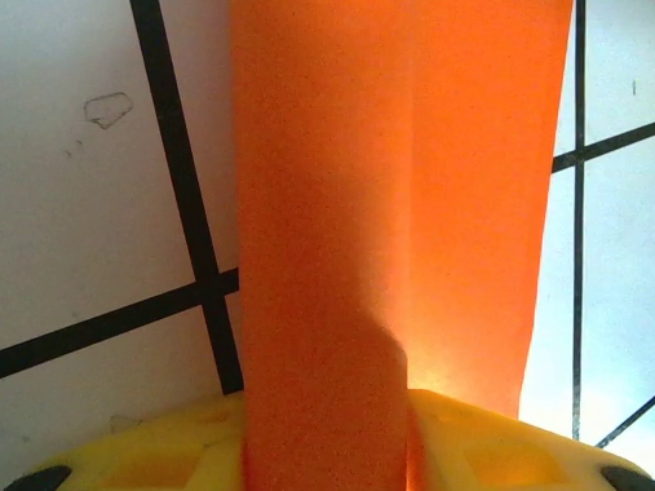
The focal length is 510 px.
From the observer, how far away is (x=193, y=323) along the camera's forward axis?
0.083 meters

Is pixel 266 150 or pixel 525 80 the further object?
pixel 525 80

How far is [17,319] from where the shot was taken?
69mm

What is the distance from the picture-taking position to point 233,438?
7.2cm

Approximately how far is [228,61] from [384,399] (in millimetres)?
55

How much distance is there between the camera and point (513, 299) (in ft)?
0.408

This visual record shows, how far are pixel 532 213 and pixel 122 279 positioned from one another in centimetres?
9.3

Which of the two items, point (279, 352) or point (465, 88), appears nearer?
point (279, 352)

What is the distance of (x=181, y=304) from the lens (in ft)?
0.265

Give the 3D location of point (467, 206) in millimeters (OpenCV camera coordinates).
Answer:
(29, -8, 107)

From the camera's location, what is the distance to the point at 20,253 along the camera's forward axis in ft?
0.219

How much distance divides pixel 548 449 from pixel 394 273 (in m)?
0.032

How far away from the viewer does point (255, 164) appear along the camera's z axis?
65 millimetres

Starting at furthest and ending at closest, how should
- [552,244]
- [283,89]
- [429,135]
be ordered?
[552,244] → [429,135] → [283,89]

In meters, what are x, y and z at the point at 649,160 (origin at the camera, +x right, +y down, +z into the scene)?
(0.094, -0.025, 0.149)

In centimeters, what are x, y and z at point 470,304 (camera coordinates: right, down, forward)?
(3.2, 1.3, 11.4)

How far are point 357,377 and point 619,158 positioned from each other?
111mm

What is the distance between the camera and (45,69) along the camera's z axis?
0.064 metres

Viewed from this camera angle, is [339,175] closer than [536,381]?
Yes

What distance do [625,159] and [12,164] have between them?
14.7 cm

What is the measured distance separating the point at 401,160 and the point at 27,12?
51 mm

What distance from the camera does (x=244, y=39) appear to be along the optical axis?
63mm

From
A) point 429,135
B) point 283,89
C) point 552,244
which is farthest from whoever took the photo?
point 552,244
